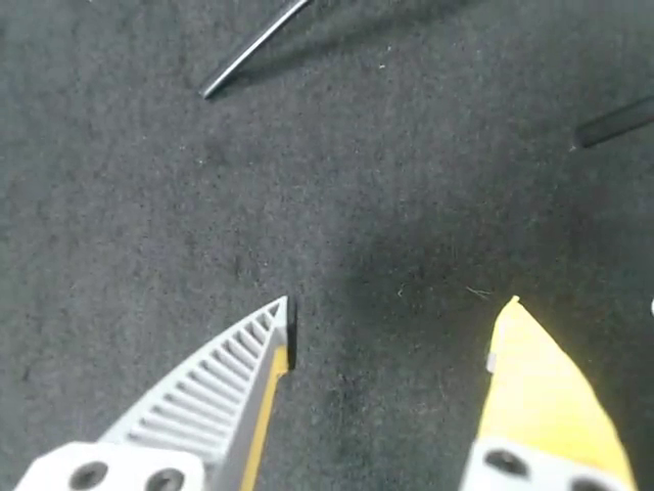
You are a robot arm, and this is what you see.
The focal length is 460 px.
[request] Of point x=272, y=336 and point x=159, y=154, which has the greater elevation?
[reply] Of point x=272, y=336 and point x=159, y=154, point x=272, y=336 is higher.
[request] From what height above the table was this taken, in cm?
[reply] The lens's height over the table is 15.7 cm.
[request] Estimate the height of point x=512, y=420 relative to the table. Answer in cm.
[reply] Relative to the table, the height of point x=512, y=420 is 7.3 cm.
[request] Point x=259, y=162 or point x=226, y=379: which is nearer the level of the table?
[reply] The one that's lower is point x=259, y=162.
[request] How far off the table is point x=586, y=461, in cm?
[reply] Relative to the table, the height of point x=586, y=461 is 8.2 cm.
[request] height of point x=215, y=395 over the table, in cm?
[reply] Relative to the table, the height of point x=215, y=395 is 6.6 cm.
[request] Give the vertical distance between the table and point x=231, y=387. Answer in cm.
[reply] Measured up from the table, point x=231, y=387 is at 6.4 cm.
